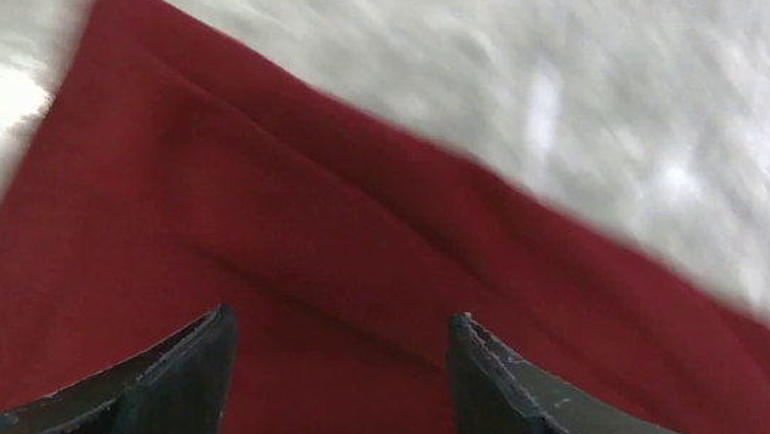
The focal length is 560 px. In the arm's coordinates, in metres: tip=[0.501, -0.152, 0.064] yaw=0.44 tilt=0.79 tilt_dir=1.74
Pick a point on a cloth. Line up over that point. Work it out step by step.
Cloth: pixel (186, 182)
Spot straight below the gripper: (312, 295)
Error right in the image ≈ -0.040 m
Error up in the image ≈ 0.038 m
Image right, in the arm's axes = (cos(yaw), sin(yaw)) = (cos(0.44), sin(0.44)) = (0.905, 0.426)
Image up, in the arm's axes = (-sin(yaw), cos(yaw)) = (-0.426, 0.905)
Move = error right × image right + error up × image up = -0.040 × (0.905, 0.426) + 0.038 × (-0.426, 0.905) = (-0.052, 0.017) m
New position = tip + move = (0.501, -0.152) + (-0.052, 0.017) = (0.449, -0.135) m
Length of the move = √((-0.052)² + 0.017²) = 0.055 m
Already lined up (within 0.02 m)? 0.055 ≥ 0.02, so no
